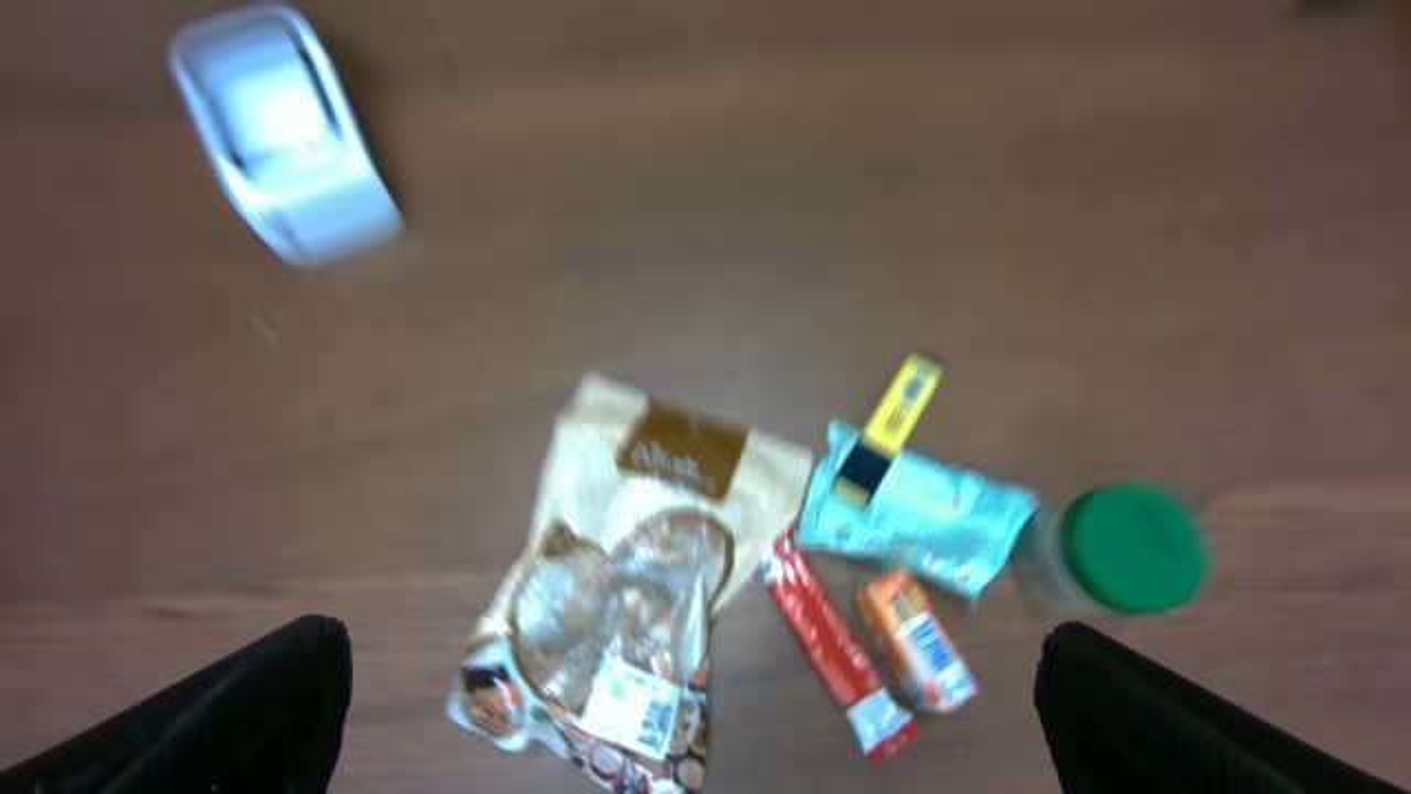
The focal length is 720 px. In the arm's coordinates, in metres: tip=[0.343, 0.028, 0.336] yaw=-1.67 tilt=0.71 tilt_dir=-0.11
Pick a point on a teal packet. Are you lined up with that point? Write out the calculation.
Teal packet: at (938, 526)
Going straight down, the gripper lands at: (697, 616)
Offset right in the picture: about 0.141 m
Offset up in the picture: about 0.051 m
Picture right, in the arm's axes = (cos(yaw), sin(yaw)) = (cos(-1.67), sin(-1.67)) = (-0.099, -0.995)
Picture up, in the arm's axes = (-sin(yaw), cos(yaw)) = (0.995, -0.099)
Move = offset right * picture right + offset up * picture up = 0.141 * (-0.099, -0.995) + 0.051 * (0.995, -0.099) = (0.037, -0.145) m
Goal = tip + move = (0.343, 0.028) + (0.037, -0.145) = (0.380, -0.117) m
Length of the move = sqrt(0.037^2 + (-0.145)^2) = 0.150 m
Lined up (within 0.02 m)? 0.150 >= 0.02, so no
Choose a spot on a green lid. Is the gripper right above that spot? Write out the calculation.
Green lid: at (1134, 543)
Going straight down, the gripper lands at: (697, 616)
Offset right in the picture: about 0.218 m
Offset up in the picture: about 0.037 m
Picture right, in the arm's axes = (cos(yaw), sin(yaw)) = (cos(-1.67), sin(-1.67)) = (-0.099, -0.995)
Picture up, in the arm's axes = (-sin(yaw), cos(yaw)) = (0.995, -0.099)
Move = offset right * picture right + offset up * picture up = 0.218 * (-0.099, -0.995) + 0.037 * (0.995, -0.099) = (0.015, -0.221) m
Goal = tip + move = (0.343, 0.028) + (0.015, -0.221) = (0.358, -0.193) m
Length of the move = sqrt(0.015^2 + (-0.221)^2) = 0.222 m
Lined up (within 0.02 m)? 0.222 >= 0.02, so no
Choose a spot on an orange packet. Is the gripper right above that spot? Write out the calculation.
Orange packet: at (922, 658)
Going straight down, the gripper lands at: (697, 616)
Offset right in the picture: about 0.117 m
Offset up in the picture: about -0.020 m
Picture right, in the arm's axes = (cos(yaw), sin(yaw)) = (cos(-1.67), sin(-1.67)) = (-0.099, -0.995)
Picture up, in the arm's axes = (-sin(yaw), cos(yaw)) = (0.995, -0.099)
Move = offset right * picture right + offset up * picture up = 0.117 * (-0.099, -0.995) + (-0.020) * (0.995, -0.099) = (-0.031, -0.114) m
Goal = tip + move = (0.343, 0.028) + (-0.031, -0.114) = (0.312, -0.086) m
Length of the move = sqrt((-0.031)^2 + (-0.114)^2) = 0.118 m
Lined up (within 0.02 m)? 0.118 >= 0.02, so no
